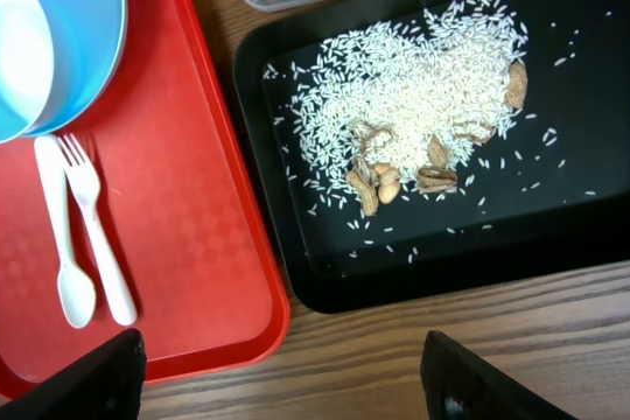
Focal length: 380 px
**Question:** Advance the TCP 66 mm along its approach direction: would it remain short of the black tray located at (566, 222)? Answer yes or no.
**Answer:** Yes

**Question:** Camera view: the black tray located at (566, 222) left or right of the gripper?
**Answer:** Right

